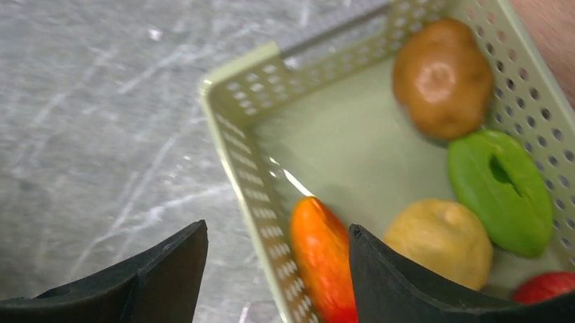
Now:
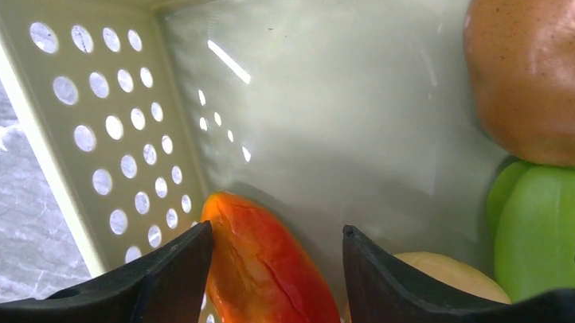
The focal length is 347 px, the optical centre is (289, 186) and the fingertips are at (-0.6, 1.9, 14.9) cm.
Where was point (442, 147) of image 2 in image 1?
[407, 150]
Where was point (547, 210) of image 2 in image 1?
[467, 158]
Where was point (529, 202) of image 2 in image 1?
[457, 157]
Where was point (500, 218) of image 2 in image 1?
[451, 175]
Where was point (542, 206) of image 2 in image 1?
[464, 157]
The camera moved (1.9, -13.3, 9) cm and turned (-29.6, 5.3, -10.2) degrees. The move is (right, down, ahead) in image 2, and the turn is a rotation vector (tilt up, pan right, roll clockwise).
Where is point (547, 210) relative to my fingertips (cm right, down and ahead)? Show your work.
In image 1: (467, 158)
Lens distortion: small
Corrected for the turn = (467, 158) rotated by (29.6, -5.3, 10.2) degrees = (473, -5)
Parallax in y = -5 - 210 = -215 px
Pixels from centre = -5 - 186 = -191 px
Depth = (focal length * move down - pixels from centre * move ahead) / parallax = (347 * (-13.3) - (-191) * 9) / (-215) = (-4615.1 - (-1719)) / (-215) = -2896.1 / (-215) = 13.5 cm
Right of the camera ~ 10.2 cm
Down from the camera ~ 0.9 cm
From the fingertips = (right, down, depth) - fingertips = (10.2, 0.9, 13.5) - (-0.6, 1.9, 14.9) = (10.8, -1.0, -1.4) cm
Between the fingers? no
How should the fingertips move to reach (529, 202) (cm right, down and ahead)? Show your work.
In image 1: (457, 157)
Lens distortion: small
Corrected for the turn = (457, 157) rotated by (29.6, -5.3, 10.2) degrees = (464, -9)
Parallax in y = -9 - 202 = -211 px
Pixels from centre = -9 - 186 = -195 px
Depth = (focal length * move down - pixels from centre * move ahead) / parallax = (347 * (-13.3) - (-195) * 9) / (-211) = (-4615.1 - (-1755)) / (-211) = -2860.1 / (-211) = 13.6 cm
Right of the camera = (x - centre x) * depth / focal length = (529 - 289) * 13.6 / 347 = 9.4 cm
Down from the camera = (y - centre y) * depth / focal length = (202 - 186) * 13.6 / 347 = 0.6 cm
From the fingertips = (right, down, depth) - fingertips = (9.4, 0.6, 13.6) - (-0.6, 1.9, 14.9) = (10.0, -1.3, -1.3) cm
Between the fingers? no
